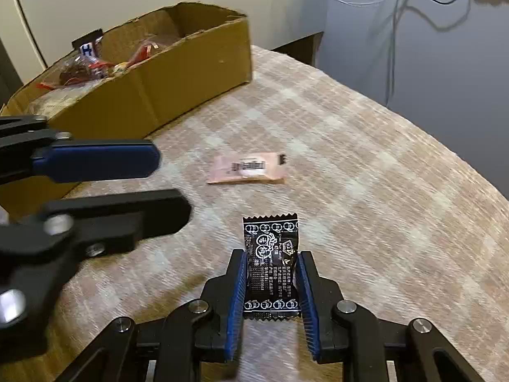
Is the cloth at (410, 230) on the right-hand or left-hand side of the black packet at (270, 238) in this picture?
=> right
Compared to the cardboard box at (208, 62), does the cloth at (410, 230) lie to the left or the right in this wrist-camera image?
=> right
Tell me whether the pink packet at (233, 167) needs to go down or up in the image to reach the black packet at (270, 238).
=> down
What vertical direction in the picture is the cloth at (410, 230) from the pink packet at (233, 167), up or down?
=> down
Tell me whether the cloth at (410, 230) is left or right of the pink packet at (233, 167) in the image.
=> right
